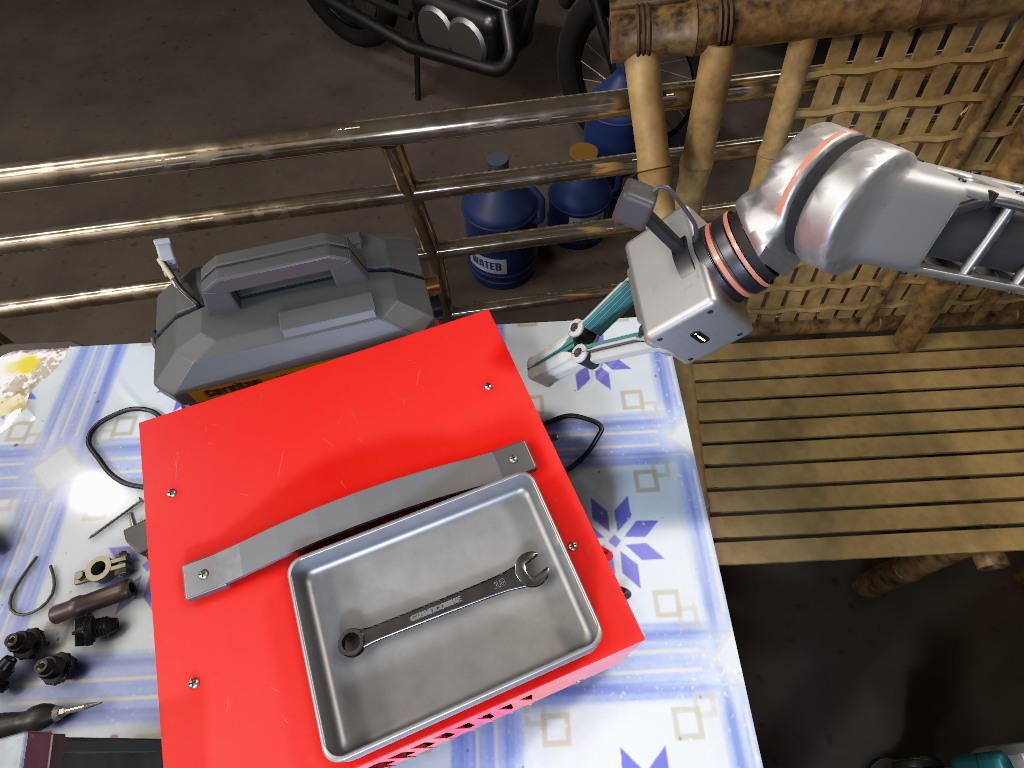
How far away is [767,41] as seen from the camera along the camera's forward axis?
701 mm

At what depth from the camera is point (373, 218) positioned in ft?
5.93

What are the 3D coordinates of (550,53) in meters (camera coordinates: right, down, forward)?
(0.145, -1.241, 2.237)

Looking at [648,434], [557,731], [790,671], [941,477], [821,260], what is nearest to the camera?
[821,260]

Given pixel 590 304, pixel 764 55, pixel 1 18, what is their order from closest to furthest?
1. pixel 590 304
2. pixel 764 55
3. pixel 1 18

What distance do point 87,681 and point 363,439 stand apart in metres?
0.33

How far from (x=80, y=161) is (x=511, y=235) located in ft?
1.89

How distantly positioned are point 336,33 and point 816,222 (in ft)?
8.00

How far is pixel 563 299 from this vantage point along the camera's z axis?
1.11 metres

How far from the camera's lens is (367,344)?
0.52 metres

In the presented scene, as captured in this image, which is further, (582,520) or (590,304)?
(590,304)

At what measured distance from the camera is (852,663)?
1145 millimetres

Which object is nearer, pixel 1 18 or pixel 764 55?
pixel 764 55

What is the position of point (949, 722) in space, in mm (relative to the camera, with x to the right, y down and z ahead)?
(801, 619, 1090)

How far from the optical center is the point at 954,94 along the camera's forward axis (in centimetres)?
75.3

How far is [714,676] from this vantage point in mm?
496

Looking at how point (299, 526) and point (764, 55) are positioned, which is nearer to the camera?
point (299, 526)

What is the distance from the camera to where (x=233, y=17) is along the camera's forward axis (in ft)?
7.98

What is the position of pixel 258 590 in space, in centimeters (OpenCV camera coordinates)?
(-17.0, 13.8, 39.9)

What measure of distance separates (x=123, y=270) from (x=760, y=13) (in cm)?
175.6

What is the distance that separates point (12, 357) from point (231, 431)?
42.6 centimetres

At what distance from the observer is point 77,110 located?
213.1 cm

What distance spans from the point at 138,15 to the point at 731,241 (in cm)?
301.4
